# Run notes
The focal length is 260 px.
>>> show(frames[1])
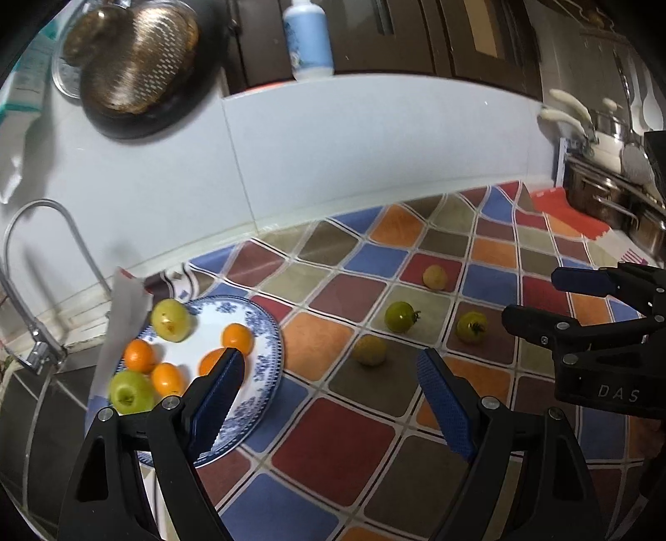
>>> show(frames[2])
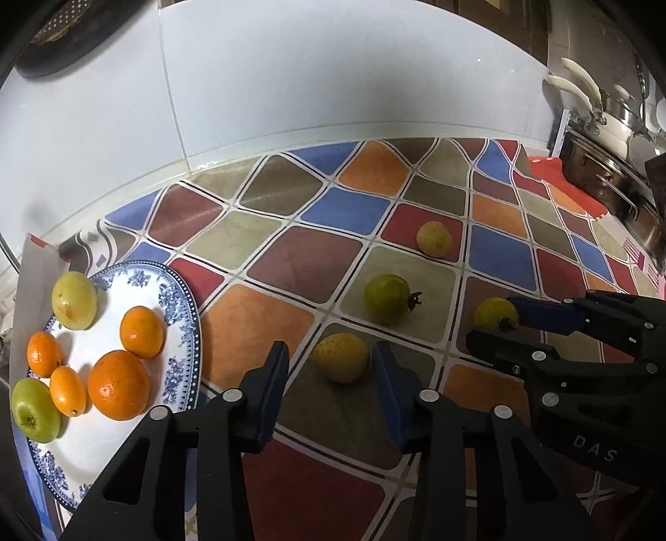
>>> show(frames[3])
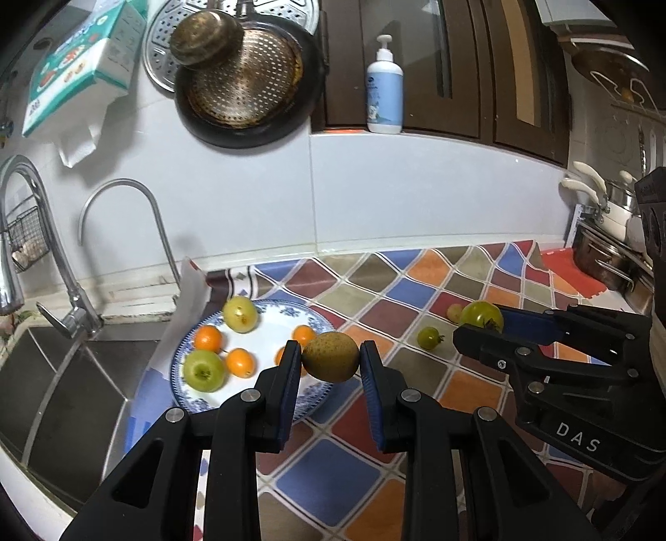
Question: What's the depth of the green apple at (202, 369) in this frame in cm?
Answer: 23.7 centimeters

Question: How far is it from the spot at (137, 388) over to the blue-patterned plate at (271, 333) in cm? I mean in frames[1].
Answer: 14.6 centimeters

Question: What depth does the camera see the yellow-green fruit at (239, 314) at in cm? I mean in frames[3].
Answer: 31.3 centimeters

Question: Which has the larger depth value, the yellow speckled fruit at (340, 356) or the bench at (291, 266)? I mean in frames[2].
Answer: The bench

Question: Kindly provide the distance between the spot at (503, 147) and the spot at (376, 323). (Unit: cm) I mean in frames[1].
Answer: 44.6 centimeters

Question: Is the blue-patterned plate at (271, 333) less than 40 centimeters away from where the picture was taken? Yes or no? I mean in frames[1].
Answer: Yes

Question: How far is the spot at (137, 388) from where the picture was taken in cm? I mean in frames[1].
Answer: 16.9 centimeters

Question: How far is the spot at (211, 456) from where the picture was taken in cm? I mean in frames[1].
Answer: 14.2 centimeters

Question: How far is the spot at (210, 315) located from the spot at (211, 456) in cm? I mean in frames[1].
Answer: 17.5 centimeters

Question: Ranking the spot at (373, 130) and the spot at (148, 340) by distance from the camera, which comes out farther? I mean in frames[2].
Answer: The spot at (373, 130)

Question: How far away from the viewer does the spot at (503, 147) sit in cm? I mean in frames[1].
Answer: 36.8 centimeters

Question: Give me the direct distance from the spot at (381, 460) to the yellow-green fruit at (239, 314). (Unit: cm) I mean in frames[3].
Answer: 23.8 centimeters

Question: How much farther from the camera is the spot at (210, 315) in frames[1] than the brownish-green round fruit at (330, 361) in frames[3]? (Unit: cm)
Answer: 17.2 centimeters

